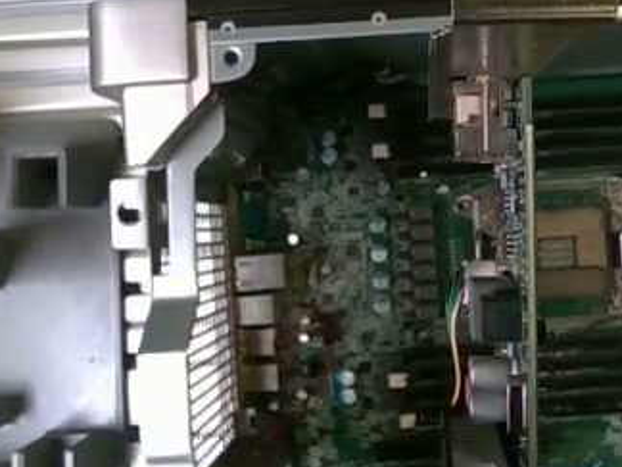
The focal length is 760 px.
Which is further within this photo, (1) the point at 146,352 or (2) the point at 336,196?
(2) the point at 336,196

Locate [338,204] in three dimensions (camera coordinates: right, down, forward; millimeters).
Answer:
(15, -15, 399)

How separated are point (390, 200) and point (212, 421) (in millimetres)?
141

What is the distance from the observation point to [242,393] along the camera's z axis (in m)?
0.38

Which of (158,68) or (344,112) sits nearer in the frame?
(158,68)

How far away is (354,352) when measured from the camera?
0.40 meters

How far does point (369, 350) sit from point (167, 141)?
0.599 feet

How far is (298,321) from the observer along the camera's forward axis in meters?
0.40

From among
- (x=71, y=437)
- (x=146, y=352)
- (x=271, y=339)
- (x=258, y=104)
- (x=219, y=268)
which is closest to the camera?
(x=146, y=352)

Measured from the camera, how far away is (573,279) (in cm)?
37.9

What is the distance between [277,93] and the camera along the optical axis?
37.5 centimetres

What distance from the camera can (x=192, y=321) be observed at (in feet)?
0.86

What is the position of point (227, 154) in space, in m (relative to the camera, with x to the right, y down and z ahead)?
(-0.034, -0.033, 0.321)

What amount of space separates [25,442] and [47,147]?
16.3 cm

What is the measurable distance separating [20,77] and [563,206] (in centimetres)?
30.7

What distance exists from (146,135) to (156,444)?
0.10m

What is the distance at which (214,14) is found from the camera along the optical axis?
0.829ft

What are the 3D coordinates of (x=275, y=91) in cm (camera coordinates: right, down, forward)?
(-1.6, -6.8, 36.6)

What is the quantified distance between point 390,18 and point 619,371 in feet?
0.76

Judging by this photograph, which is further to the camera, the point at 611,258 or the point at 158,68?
the point at 611,258

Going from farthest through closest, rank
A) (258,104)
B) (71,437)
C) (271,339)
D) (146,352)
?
(71,437) > (271,339) > (258,104) > (146,352)

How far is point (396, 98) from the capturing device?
0.39m

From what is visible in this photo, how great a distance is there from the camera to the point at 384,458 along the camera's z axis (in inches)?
15.54
